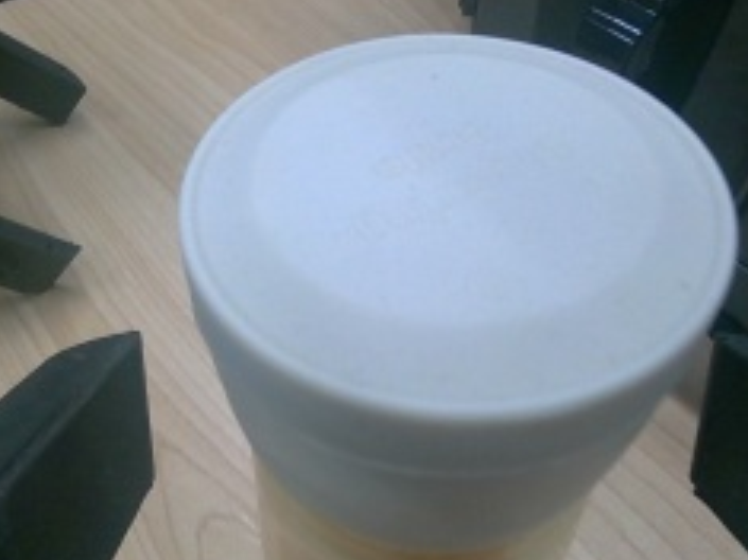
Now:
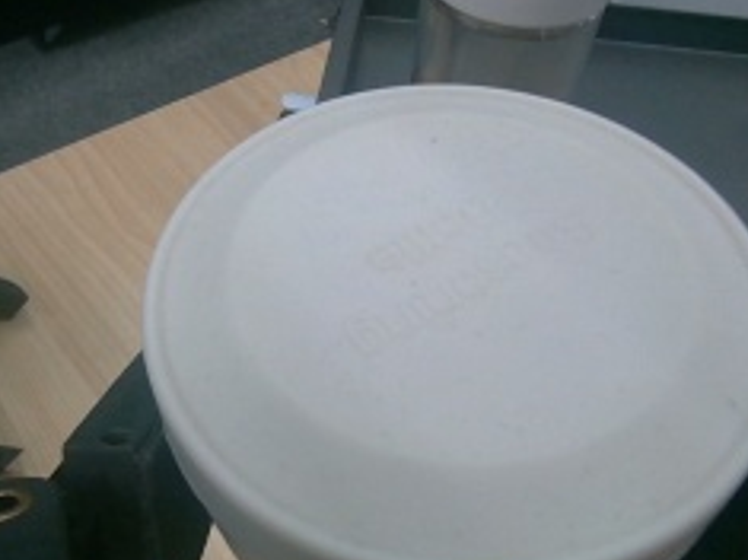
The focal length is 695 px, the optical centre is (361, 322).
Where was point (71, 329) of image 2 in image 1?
[140, 132]
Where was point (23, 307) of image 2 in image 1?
[79, 104]
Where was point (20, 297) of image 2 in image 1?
[75, 86]
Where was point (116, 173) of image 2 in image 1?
out of view
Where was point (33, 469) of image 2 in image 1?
[94, 281]
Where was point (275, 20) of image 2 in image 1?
out of view
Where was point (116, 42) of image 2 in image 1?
hidden
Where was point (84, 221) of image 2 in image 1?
[151, 28]
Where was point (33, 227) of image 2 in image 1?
[89, 36]
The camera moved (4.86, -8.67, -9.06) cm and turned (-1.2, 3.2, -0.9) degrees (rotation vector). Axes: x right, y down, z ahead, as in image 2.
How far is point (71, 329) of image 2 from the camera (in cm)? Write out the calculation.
Same point in image 1: (140, 132)
Lens distortion: small
Without the rotation = (140, 132) rotated by (1.2, -3.2, 0.9) degrees = (98, 108)
Parallax in y = 108 − 329 = -221 px
Pixels from centre = 108 − 322 = -214 px
Depth = (focal length × move down − pixels from centre × move ahead) / parallax = (695 × (-8.67) − (-214) × (-9.06)) / (-221) = (-6025.65 − 1938.84) / (-221) = -7964.49 / (-221) = 36.0 cm
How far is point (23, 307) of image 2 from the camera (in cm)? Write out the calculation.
Same point in image 1: (79, 104)
Lens distortion: small
Without the rotation = (79, 104) rotated by (1.2, -3.2, 0.9) degrees = (34, 77)
Parallax in y = 77 − 307 = -230 px
Pixels from centre = 77 − 322 = -245 px
Depth = (focal length × move down − pixels from centre × move ahead) / parallax = (695 × (-8.67) − (-245) × (-9.06)) / (-230) = (-6025.65 − 2219.7) / (-230) = -8245.35 / (-230) = 35.8 cm
